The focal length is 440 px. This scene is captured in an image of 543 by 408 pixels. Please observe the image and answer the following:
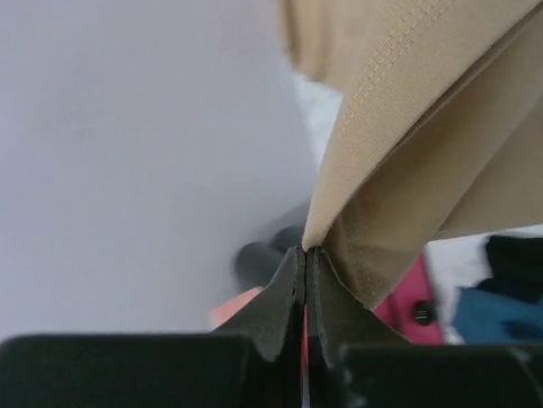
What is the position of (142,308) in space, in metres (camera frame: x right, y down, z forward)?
(-0.171, 0.139, 0.607)

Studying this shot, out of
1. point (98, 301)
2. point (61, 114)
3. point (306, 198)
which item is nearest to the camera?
point (61, 114)

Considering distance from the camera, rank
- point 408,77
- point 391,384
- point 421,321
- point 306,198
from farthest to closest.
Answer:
1. point 306,198
2. point 421,321
3. point 408,77
4. point 391,384

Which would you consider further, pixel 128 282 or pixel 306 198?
pixel 306 198

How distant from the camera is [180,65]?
0.59m

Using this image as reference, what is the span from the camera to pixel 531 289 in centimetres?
33.5

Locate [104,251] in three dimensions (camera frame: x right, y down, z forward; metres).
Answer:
(-0.210, 0.061, 0.579)

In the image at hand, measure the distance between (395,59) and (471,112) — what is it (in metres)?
0.06

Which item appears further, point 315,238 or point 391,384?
point 315,238

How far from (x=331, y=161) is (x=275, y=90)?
53.6cm

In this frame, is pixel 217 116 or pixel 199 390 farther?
pixel 217 116

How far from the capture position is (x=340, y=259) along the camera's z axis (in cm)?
14.7

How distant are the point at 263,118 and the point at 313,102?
0.261ft

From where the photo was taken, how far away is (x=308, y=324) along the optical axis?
86mm

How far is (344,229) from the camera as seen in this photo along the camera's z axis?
147mm

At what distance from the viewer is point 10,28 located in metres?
0.51

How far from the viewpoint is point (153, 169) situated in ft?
1.94

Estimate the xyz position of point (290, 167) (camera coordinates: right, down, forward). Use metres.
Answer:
(0.029, -0.056, 0.672)

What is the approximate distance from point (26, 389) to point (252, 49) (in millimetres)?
635

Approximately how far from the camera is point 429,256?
0.49 m

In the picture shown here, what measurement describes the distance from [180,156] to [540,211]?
0.47 meters

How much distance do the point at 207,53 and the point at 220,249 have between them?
0.888ft

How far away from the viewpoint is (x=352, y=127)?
0.13 m
